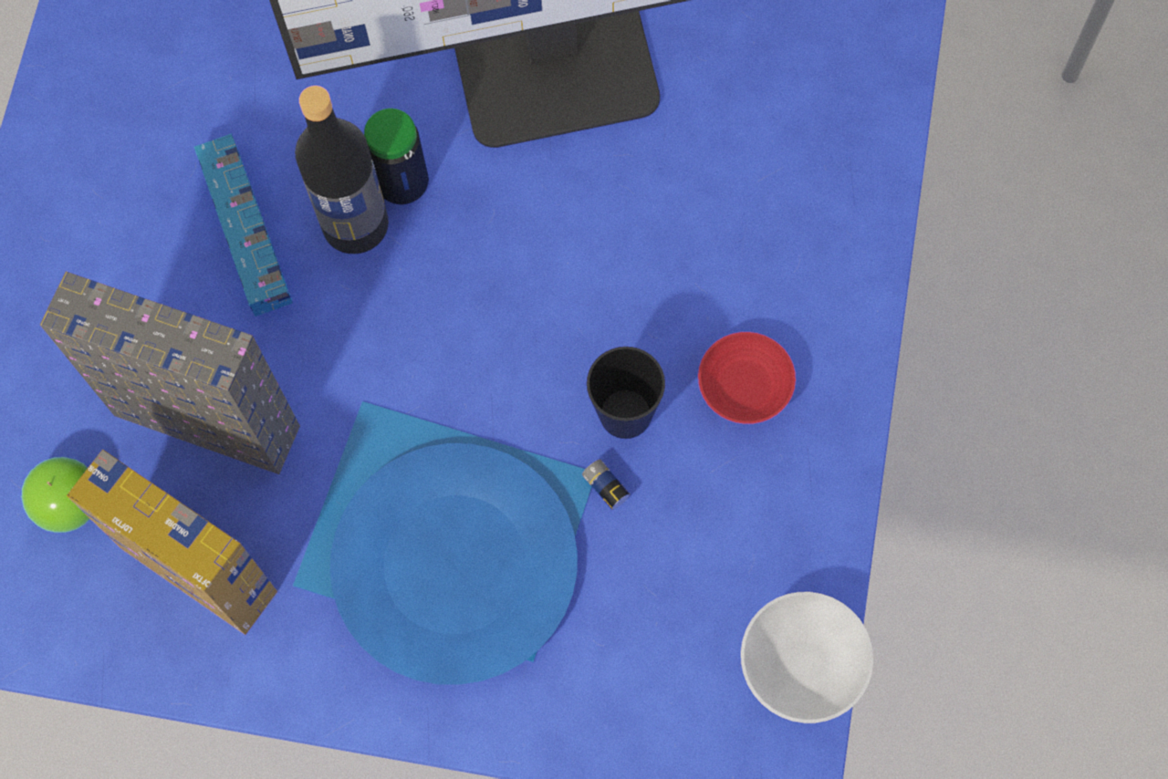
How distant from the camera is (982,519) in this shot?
2.914 m

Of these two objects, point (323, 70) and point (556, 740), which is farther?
point (323, 70)

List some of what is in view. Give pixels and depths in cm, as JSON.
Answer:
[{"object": "box", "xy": [173, 541], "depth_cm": 182.7}]

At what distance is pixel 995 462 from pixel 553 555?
1140 millimetres

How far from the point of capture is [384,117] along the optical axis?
2057 millimetres

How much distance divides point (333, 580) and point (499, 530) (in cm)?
18.3

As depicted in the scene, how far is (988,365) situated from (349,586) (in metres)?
1.341

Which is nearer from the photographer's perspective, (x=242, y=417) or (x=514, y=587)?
(x=242, y=417)

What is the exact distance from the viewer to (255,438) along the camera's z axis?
194.5 cm

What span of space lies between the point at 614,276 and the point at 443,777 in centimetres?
99.5

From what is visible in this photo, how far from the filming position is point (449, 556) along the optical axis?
2028mm

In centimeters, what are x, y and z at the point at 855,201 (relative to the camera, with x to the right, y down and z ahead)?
(30.6, -21.3, 215.8)

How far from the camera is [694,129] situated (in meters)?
2.191

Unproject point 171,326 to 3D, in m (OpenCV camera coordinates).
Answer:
(-0.393, -0.060, 1.820)

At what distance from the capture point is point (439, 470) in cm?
205.2

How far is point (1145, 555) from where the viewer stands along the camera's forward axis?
289.1cm

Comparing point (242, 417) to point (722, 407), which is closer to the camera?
point (242, 417)

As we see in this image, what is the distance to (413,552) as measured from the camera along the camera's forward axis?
79.93 inches
